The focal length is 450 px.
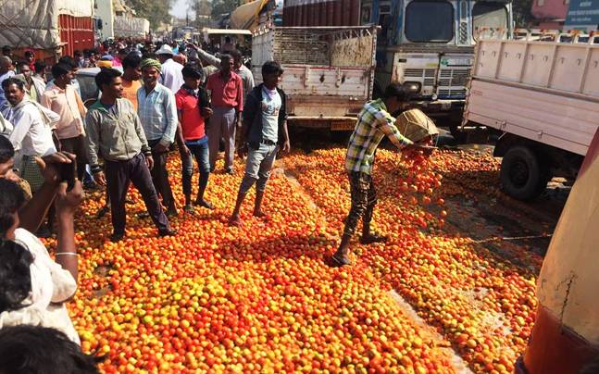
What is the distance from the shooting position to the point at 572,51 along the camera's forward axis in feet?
24.3

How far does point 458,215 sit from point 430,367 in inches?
173

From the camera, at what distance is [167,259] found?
5.64 metres

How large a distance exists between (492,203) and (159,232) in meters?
6.15

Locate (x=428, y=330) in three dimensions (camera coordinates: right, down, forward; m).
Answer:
(1.35, 1.51, 4.77)

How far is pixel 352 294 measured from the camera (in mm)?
5086

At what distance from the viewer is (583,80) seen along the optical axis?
284 inches

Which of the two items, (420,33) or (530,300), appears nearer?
(530,300)

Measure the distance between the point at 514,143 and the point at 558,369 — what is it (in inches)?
298

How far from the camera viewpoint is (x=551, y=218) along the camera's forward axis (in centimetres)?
803

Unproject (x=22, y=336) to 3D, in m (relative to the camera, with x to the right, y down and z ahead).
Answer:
(-0.89, 0.48, 1.46)

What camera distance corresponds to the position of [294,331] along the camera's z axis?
178 inches

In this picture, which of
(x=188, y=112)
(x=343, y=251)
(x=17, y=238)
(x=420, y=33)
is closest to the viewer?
(x=17, y=238)

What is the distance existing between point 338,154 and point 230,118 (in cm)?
325

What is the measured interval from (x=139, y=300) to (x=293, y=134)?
8.15m

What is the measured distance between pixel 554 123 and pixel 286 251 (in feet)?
17.2

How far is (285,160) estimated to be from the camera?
1072cm

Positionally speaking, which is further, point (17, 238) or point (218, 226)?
point (218, 226)

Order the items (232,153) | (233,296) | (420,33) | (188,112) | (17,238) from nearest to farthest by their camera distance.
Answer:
(17,238) < (233,296) < (188,112) < (232,153) < (420,33)

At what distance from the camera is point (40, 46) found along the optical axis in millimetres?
15898

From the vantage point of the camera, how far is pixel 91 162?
18.2 feet

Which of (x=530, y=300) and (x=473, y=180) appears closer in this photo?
(x=530, y=300)

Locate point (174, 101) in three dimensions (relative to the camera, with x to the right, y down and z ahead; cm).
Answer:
(-171, -117, 623)
